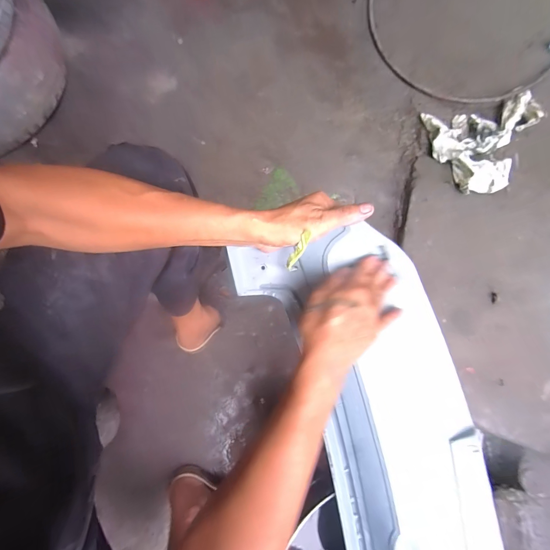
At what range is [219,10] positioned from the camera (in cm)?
97.5

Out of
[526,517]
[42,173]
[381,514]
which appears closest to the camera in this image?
[42,173]

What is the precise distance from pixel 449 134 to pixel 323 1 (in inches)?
24.43

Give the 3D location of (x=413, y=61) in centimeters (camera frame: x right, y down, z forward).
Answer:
(44.0, -67.6, 95.3)

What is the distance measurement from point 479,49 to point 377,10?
35.8cm

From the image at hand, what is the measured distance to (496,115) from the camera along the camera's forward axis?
3.061 feet

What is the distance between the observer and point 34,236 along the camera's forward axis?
29.6cm

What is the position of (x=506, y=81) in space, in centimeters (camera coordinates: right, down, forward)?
(72.7, -60.5, 94.2)

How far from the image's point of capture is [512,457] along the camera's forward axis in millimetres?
787

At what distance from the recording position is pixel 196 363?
748 mm

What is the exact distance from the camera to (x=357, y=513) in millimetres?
368

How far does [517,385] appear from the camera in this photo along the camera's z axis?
746 mm

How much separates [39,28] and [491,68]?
1.288 m

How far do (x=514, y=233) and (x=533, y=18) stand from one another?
76.8cm

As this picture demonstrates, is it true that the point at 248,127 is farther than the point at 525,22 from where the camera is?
No

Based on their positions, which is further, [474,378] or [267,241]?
[474,378]

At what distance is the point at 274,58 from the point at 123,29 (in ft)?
1.549

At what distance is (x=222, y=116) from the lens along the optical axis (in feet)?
2.929

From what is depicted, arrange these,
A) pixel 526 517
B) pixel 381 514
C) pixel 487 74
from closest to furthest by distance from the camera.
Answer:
pixel 381 514 < pixel 526 517 < pixel 487 74

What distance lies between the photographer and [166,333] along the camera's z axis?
0.733 m

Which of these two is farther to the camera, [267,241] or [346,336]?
[267,241]

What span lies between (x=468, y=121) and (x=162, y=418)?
1.202 metres

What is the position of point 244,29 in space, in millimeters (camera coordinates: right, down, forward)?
(-97, -788, 960)
